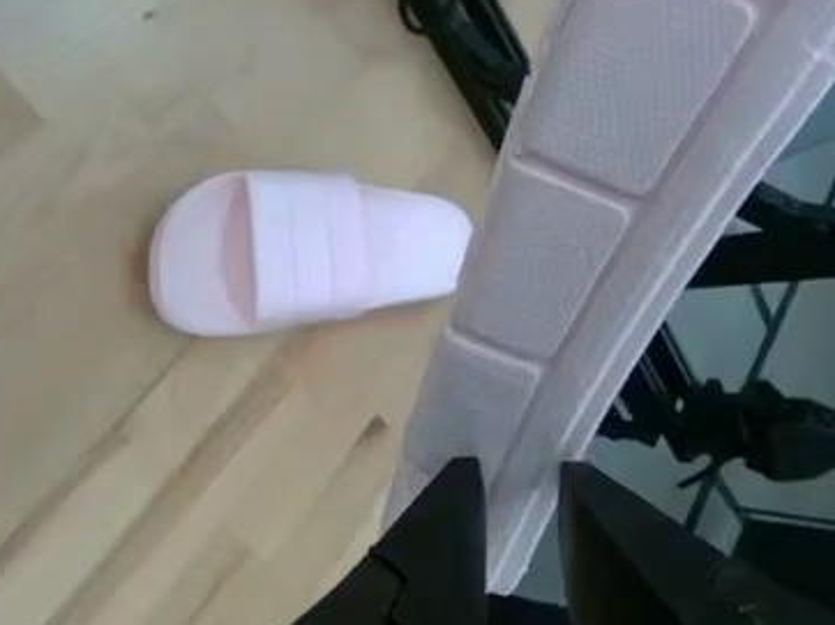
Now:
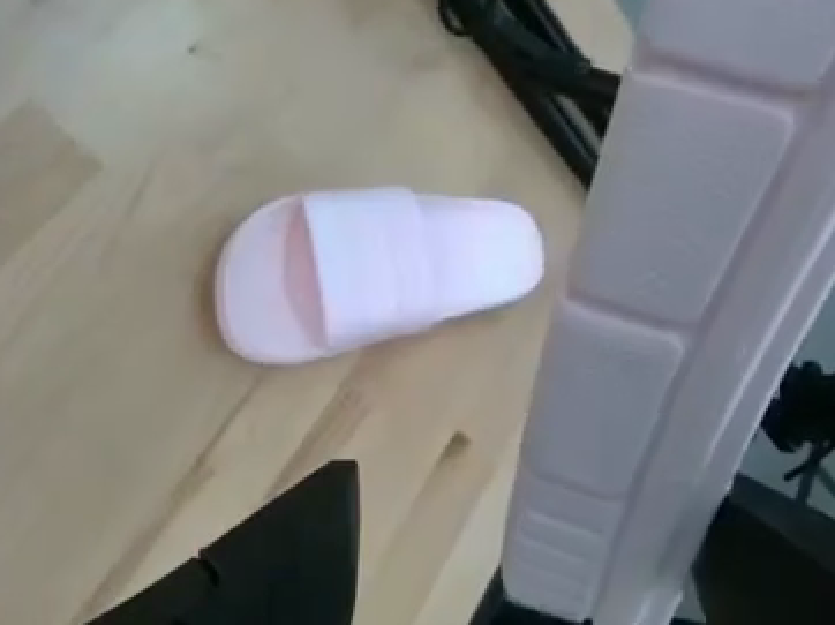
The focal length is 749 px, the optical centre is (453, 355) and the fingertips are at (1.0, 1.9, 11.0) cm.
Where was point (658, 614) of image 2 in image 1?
[506, 578]
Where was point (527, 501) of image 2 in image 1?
[406, 487]
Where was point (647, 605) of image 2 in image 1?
[499, 569]
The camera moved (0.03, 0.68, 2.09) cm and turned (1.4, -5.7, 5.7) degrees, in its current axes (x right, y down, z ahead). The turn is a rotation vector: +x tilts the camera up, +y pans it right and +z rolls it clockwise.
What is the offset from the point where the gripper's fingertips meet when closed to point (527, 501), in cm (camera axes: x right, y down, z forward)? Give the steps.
Same point in image 1: (406, 487)
Lens distortion: too large to triangulate
Depth ≈ 10.2 cm
Right of the camera = (x − centre x) × depth / focal length = (527 − 453) × 10.2 / 749 = 1.0 cm
Down from the camera = (y − centre y) × depth / focal length = (501 − 355) × 10.2 / 749 = 2.0 cm
Offset = (right, down, depth) − fingertips = (1.0, 2.0, 10.2) − (1.0, 1.9, 11.0) = (0.0, 0.1, -0.8) cm
Between the fingers? yes
